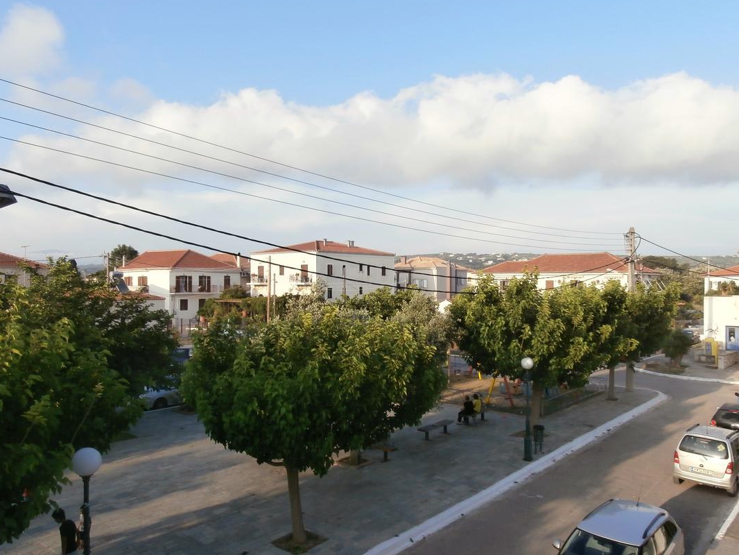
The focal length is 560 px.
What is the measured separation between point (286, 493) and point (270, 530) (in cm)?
212

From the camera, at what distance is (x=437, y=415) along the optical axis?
21735mm

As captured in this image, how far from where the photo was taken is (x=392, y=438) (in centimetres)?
1827

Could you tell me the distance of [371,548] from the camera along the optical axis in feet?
33.9

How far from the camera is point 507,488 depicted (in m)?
13.8

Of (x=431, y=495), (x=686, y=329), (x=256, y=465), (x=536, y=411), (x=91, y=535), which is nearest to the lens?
(x=91, y=535)

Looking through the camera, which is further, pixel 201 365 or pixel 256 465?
pixel 256 465

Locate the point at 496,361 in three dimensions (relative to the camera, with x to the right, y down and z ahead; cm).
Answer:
(399, 262, 1776)

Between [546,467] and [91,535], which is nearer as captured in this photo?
[91,535]

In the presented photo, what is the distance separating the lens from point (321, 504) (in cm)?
1263

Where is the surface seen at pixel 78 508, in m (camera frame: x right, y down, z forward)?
(-6.28, 4.99, 12.22)

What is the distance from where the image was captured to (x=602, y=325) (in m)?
18.9

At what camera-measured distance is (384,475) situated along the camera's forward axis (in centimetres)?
1458

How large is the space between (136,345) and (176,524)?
6.47 metres

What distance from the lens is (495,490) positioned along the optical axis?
13468 millimetres

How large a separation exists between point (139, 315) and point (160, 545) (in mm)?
8251

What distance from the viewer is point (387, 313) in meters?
24.6

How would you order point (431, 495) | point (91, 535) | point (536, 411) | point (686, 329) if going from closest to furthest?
point (91, 535)
point (431, 495)
point (536, 411)
point (686, 329)

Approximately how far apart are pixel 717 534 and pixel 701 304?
69.4m

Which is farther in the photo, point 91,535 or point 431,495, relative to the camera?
point 431,495

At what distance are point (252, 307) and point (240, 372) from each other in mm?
42558

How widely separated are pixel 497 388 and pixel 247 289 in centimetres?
4495

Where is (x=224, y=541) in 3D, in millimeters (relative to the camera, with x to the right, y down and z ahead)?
(-2718, 4960, 10665)
